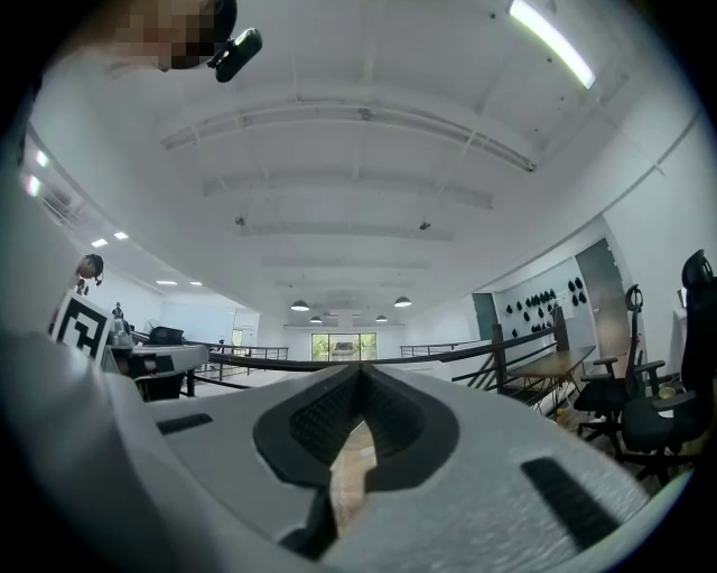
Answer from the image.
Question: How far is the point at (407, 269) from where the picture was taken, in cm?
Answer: 538.9 cm

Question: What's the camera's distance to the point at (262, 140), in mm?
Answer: 1724 mm

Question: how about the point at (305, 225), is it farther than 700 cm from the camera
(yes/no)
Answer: no

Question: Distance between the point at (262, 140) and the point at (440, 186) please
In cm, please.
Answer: 291.4 cm

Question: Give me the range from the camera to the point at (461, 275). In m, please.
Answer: 4.015 m

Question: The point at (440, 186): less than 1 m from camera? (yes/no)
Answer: no

